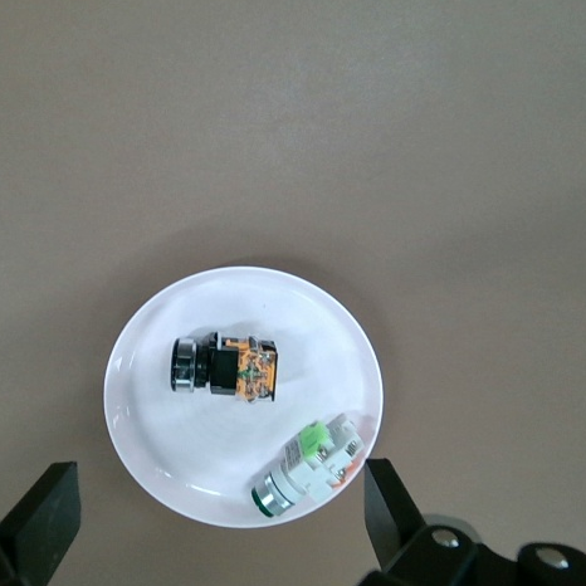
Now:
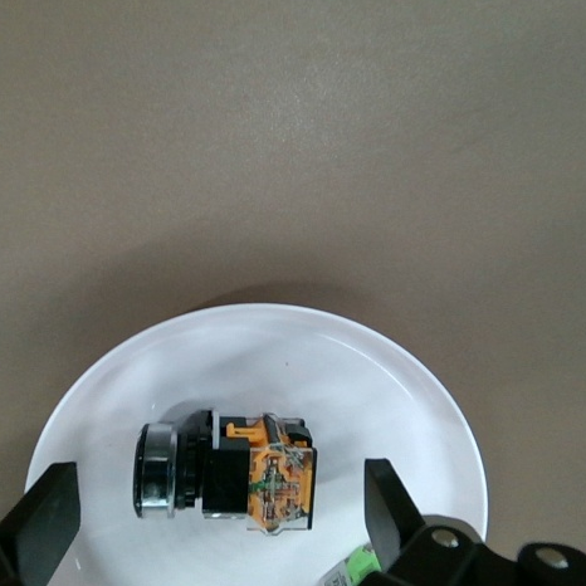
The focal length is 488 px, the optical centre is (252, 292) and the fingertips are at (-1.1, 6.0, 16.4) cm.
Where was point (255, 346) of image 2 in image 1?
[245, 294]
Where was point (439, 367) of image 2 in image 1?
[360, 313]
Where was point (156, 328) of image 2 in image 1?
[183, 281]
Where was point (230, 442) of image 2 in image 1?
[227, 347]
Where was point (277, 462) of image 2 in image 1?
[254, 360]
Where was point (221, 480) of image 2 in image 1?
[222, 369]
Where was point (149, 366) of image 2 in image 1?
[179, 304]
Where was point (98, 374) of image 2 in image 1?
[148, 309]
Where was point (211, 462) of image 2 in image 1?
[216, 358]
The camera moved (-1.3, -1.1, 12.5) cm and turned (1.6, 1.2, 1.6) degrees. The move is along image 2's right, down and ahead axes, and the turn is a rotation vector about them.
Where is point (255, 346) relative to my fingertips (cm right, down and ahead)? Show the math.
Same point in image 1: (245, 294)
Lens distortion: small
Without the rotation = (245, 294) rotated by (-1.6, -1.2, -1.6) degrees = (235, 308)
Shift in y = 308 - 346 = -38 px
Pixels from centre = 308 - 292 = 16 px
Depth = (focal length * move down - pixels from centre * move ahead) / shift = (488 * (-1.1) - 16 * 12.5) / (-38) = (-536.8 - 200) / (-38) = -736.8 / (-38) = 19.4 cm
Right of the camera = (x - centre x) * depth / focal length = (255 - 252) * 19.4 / 488 = 0.1 cm
Down from the camera = (y - centre y) * depth / focal length = (346 - 292) * 19.4 / 488 = 2.1 cm
From the fingertips = (right, down, depth) - fingertips = (0.1, 2.1, 19.4) - (-1.1, 6.0, 16.4) = (1.2, -3.9, 3.0) cm
Would closing now pinch that exact spot? no
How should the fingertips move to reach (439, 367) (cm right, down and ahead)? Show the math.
Same point in image 1: (360, 313)
Lens distortion: small
Without the rotation = (360, 313) rotated by (-1.6, -1.2, -1.6) degrees = (350, 324)
Shift in x = 350 - 439 = -89 px
Pixels from centre = 350 - 252 = 98 px
Depth = (focal length * move right - pixels from centre * move ahead) / shift = (488 * (-1.3) - 98 * 12.5) / (-89) = (-634.4 - 1225) / (-89) = -1859.4 / (-89) = 20.9 cm
Right of the camera = (x - centre x) * depth / focal length = (439 - 252) * 20.9 / 488 = 8.0 cm
Down from the camera = (y - centre y) * depth / focal length = (367 - 292) * 20.9 / 488 = 3.2 cm
From the fingertips = (right, down, depth) - fingertips = (8.0, 3.2, 20.9) - (-1.1, 6.0, 16.4) = (9.1, -2.8, 4.5) cm
Would closing now pinch that exact spot? no
